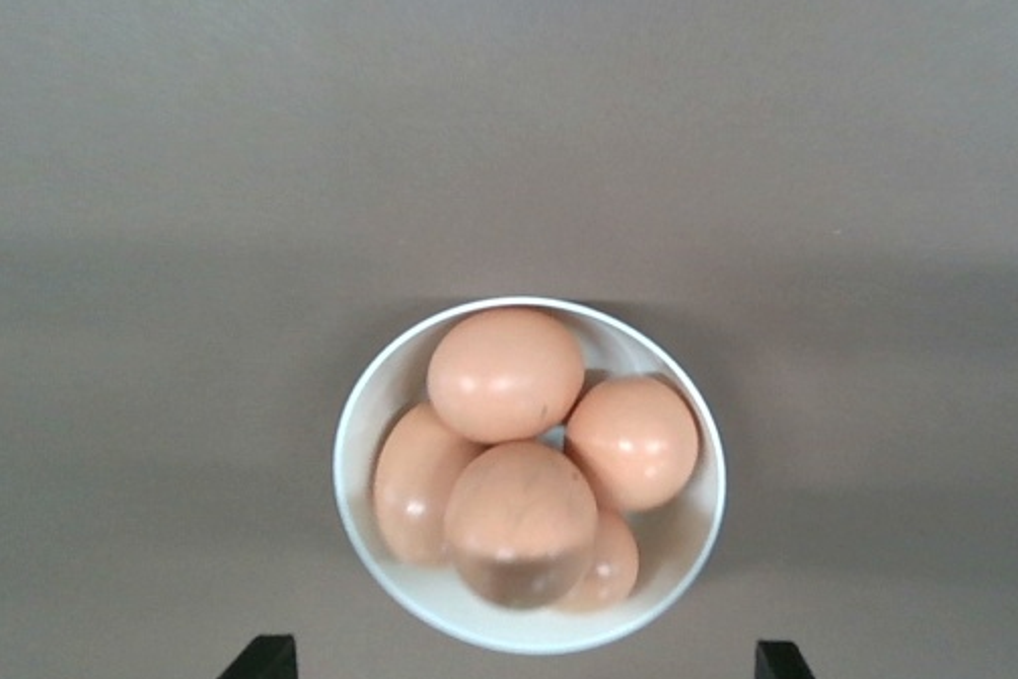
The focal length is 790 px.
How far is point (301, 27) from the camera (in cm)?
24.4
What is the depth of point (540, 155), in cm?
25.3
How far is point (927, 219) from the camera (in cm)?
25.5
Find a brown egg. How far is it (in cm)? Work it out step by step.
Position in the image: (524, 511)
Edges: (465, 581), (577, 469)
Span in pixels = √((577 − 465)² + (581 − 469)²) = 158 px
Actual span ≈ 4.4 cm
Depth = focal length × actual span / span in pixels = 790 × 4.4 / 158 = 22.0 cm
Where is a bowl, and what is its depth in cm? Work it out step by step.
Position in the image: (676, 532)
Edges: (333, 475), (724, 475)
Span in pixels = 724 − 333 = 391 px
Actual span ≈ 12.2 cm
Depth = focal length × actual span / span in pixels = 790 × 12.2 / 391 = 24.6 cm
